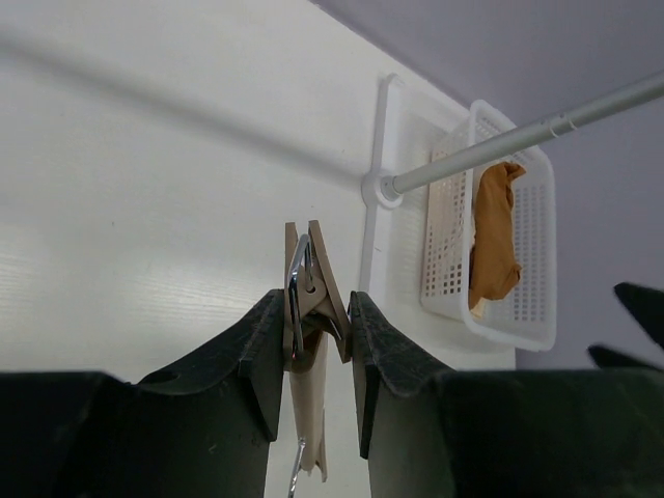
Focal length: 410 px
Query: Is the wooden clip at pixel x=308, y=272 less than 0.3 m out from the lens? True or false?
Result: True.
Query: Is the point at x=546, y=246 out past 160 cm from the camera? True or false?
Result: False.
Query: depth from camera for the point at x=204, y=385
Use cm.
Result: About 6.6 cm.
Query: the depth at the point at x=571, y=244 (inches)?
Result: About 30.7 in.
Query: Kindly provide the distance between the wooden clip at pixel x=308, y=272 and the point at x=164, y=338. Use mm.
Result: About 283 mm.
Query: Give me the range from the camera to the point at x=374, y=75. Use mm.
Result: About 607 mm.
